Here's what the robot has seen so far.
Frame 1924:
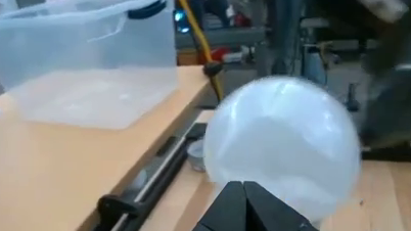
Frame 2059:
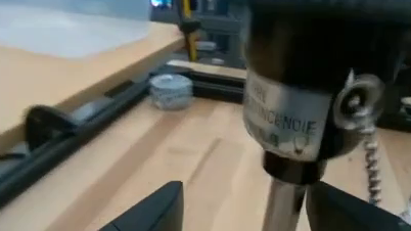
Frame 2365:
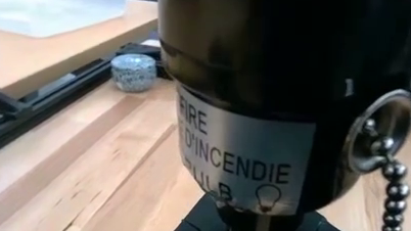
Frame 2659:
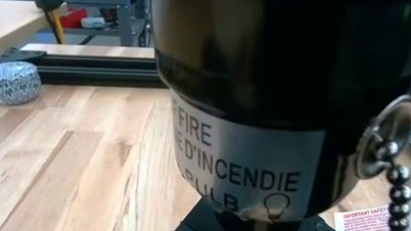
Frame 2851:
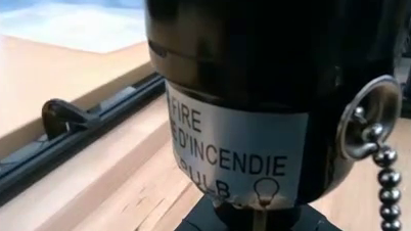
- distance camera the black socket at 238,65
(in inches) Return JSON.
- {"value_in": 2.1}
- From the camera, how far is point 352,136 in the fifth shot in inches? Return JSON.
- {"value_in": 2.3}
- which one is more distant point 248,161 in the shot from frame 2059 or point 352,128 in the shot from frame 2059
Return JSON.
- {"value": "point 248,161 in the shot from frame 2059"}
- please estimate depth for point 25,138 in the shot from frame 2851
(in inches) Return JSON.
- {"value_in": 12.8}
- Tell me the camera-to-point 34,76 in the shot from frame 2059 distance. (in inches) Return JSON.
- {"value_in": 20.6}
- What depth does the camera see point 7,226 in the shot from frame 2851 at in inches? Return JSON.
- {"value_in": 9.6}
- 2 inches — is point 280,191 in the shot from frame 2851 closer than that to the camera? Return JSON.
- {"value": false}
